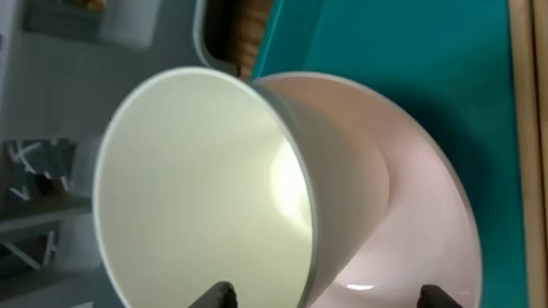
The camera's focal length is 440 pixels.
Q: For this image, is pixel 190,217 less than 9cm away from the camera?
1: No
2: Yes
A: 1: No
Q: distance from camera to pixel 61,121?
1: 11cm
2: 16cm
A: 2: 16cm
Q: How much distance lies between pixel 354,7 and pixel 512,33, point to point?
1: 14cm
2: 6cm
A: 2: 6cm
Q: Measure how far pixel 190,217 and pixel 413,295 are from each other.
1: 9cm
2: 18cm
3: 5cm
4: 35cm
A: 1: 9cm
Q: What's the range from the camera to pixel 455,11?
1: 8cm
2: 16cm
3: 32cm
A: 2: 16cm
